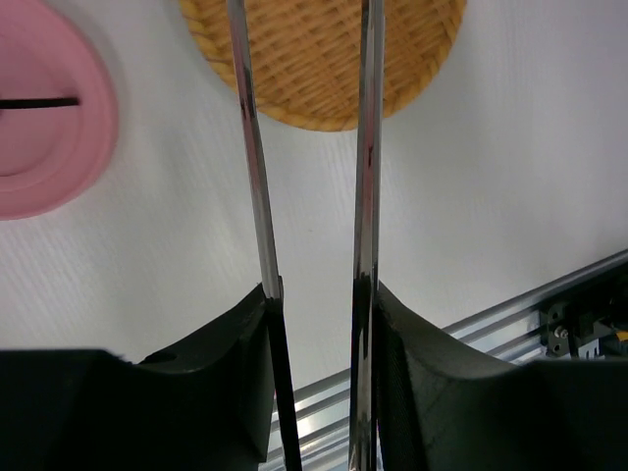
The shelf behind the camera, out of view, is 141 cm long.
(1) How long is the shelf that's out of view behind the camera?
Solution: 141 cm
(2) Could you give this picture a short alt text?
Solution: Gripper above a white tabletop with round items
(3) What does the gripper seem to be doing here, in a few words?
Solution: Reaching over a table, possibly to pick something up
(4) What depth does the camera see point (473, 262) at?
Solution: Its depth is about 0.336m.
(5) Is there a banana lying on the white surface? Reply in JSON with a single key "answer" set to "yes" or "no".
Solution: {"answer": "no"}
